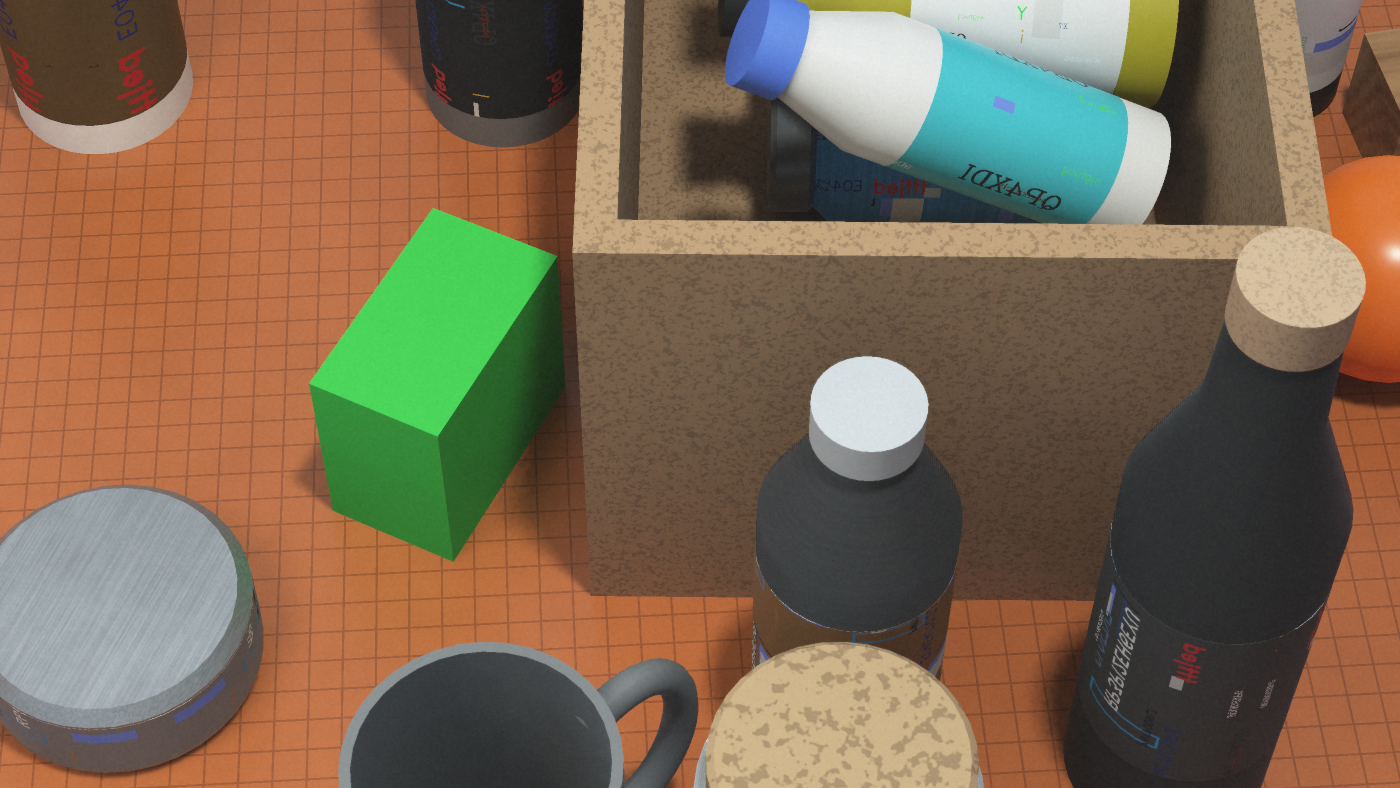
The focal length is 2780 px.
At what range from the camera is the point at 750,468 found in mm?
809

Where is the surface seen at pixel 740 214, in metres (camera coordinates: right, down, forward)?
(0.014, -0.062, 0.954)

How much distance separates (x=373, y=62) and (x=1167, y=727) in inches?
15.73

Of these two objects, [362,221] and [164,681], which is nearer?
[164,681]

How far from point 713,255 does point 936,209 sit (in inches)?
7.99

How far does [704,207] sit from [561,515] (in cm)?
13.3

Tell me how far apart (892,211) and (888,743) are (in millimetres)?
260

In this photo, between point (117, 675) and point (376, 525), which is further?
point (376, 525)

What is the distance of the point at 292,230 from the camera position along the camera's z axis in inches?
37.50

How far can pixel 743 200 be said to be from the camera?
957 millimetres

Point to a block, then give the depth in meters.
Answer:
(440, 383), 0.830 meters

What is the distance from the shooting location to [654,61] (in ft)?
3.265

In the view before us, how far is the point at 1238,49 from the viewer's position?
806 mm

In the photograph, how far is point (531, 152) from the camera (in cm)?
97.4

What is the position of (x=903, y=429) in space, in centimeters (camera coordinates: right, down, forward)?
(5.1, 0.9, 70.4)

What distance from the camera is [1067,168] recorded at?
2.701 feet

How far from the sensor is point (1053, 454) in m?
0.802

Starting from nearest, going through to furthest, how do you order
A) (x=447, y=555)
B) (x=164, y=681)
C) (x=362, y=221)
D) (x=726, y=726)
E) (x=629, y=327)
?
(x=726, y=726) → (x=629, y=327) → (x=164, y=681) → (x=447, y=555) → (x=362, y=221)
